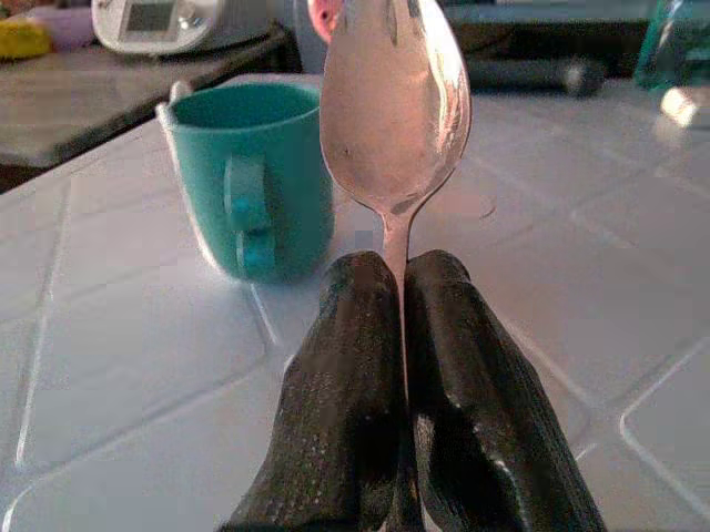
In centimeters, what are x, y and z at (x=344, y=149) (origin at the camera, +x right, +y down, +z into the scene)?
(-0.2, -3.1, 12.5)

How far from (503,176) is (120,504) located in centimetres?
30.3

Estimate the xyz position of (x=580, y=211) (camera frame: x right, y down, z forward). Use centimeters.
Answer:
(14.9, -3.1, 29.1)

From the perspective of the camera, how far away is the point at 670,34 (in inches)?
17.66

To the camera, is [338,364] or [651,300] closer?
[338,364]

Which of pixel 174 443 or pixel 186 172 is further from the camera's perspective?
pixel 186 172

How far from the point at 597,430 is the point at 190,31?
2.522 ft

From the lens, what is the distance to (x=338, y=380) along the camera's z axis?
0.197 feet

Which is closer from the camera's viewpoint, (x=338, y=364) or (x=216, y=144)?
(x=338, y=364)

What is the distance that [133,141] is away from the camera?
1.423 ft

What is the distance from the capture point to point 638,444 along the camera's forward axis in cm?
15.7

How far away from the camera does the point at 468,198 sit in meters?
0.310

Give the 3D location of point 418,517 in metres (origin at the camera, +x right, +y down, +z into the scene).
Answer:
(0.010, 0.040, 0.069)

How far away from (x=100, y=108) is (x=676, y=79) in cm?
64.3

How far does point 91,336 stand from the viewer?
0.695ft

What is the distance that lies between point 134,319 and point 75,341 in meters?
0.027

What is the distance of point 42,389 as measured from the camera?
187mm

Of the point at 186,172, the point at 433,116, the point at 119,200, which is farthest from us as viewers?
the point at 119,200

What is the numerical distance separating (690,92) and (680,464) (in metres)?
0.392

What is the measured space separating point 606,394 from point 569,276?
77 millimetres

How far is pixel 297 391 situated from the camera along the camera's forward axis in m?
0.061

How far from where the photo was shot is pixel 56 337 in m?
0.213

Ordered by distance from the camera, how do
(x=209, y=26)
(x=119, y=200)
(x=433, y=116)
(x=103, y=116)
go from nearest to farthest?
(x=433, y=116), (x=119, y=200), (x=103, y=116), (x=209, y=26)
